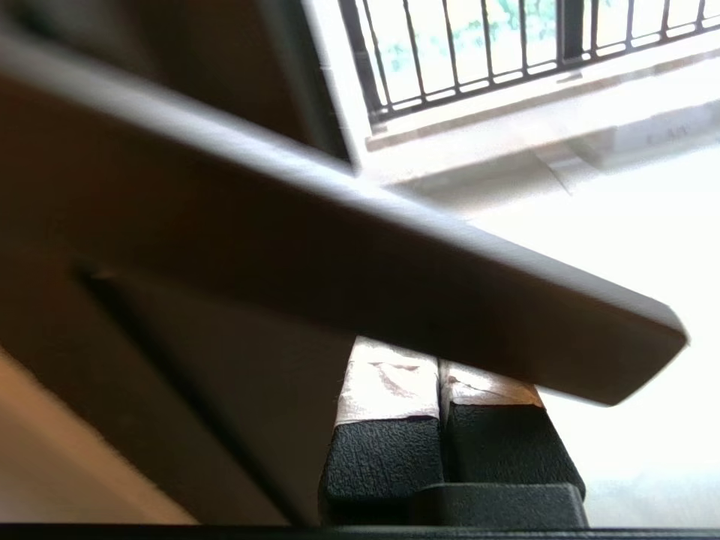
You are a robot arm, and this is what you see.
Judging from the image, how far is the point at (535, 206) from the point at (698, 279) (feet)?
Around 1.7 feet, point to point.
Could you estimate how far the point at (600, 57) is from the camera (feet)?
Close to 5.9 feet.
is the point at (479, 139) further away than 2.6 feet from cam
yes
In three-dimensional space, how far apart are the point at (661, 170) and the point at (546, 199) (feet)?
They're about 1.3 feet apart.
Looking at this photo, what's the depth of the point at (666, 451) (feet)?
3.2 feet or so.
